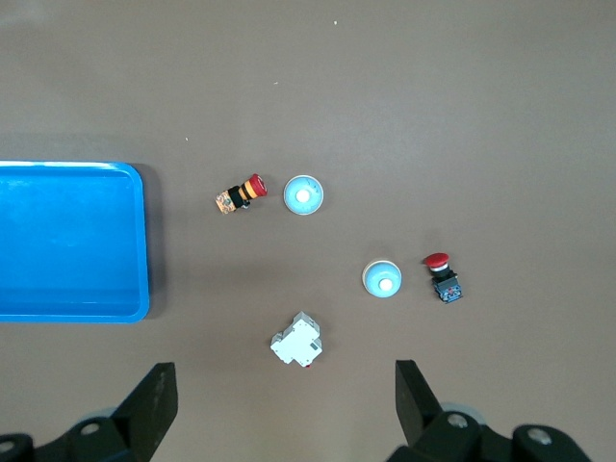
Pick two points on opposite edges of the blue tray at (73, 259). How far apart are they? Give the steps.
Actual span: about 26.1 cm
Edges: (74, 162), (74, 321)
Span in pixels = 321 - 162 = 159 px
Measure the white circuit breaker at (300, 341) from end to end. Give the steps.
Actual span: about 8.4 cm
Edges: (282, 360), (318, 324)
Span in pixels = sqrt((318 - 282)^2 + (360 - 324)^2) = 51 px
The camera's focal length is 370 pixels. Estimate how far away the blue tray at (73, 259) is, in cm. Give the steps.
Depth = focal length * actual span / span in pixels = 370 * 26.1 / 159 = 60.7 cm
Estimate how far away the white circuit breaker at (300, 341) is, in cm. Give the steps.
Depth = focal length * actual span / span in pixels = 370 * 8.4 / 51 = 60.9 cm
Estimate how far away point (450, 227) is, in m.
0.614
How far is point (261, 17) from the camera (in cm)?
56.0
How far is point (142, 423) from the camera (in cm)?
11.9
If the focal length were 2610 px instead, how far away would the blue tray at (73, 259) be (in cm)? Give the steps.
Depth = focal length * actual span / span in pixels = 2610 * 26.1 / 159 = 428.4 cm
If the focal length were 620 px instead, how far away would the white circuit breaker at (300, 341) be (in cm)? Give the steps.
Depth = focal length * actual span / span in pixels = 620 * 8.4 / 51 = 102.1 cm
